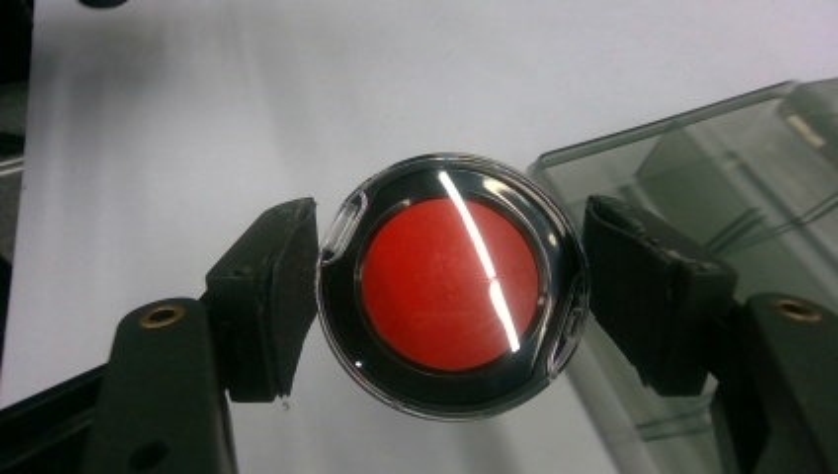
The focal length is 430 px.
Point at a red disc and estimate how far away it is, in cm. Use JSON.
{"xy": [449, 273], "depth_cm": 8.6}
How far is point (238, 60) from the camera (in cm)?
24.6
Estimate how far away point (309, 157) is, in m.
0.21
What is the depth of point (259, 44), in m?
0.25
